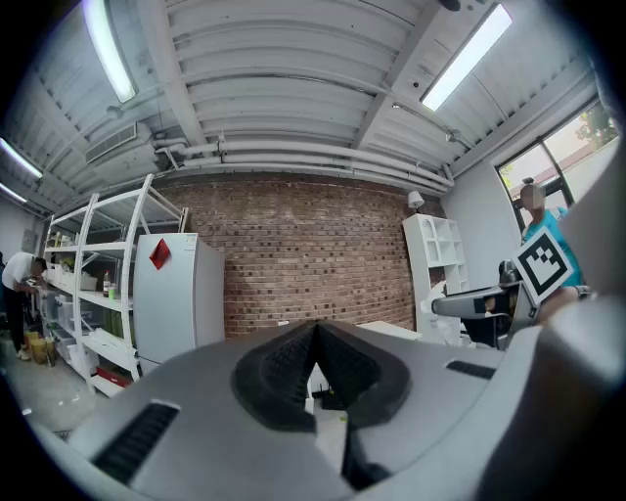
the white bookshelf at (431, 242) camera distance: 150.1 centimetres
